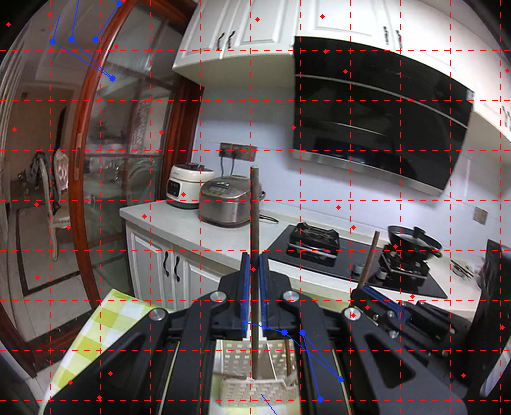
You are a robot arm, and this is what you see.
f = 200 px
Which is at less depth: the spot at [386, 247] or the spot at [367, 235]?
the spot at [386, 247]
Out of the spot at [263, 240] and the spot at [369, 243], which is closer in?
the spot at [263, 240]
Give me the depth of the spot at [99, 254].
90.5 centimeters
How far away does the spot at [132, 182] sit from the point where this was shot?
107.3 centimeters
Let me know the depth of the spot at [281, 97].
104.9 centimeters
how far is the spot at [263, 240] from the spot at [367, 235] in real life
64.1 centimeters
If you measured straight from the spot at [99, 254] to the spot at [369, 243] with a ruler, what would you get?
158.5 centimeters
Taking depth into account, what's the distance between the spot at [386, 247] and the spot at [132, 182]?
148.6 centimeters
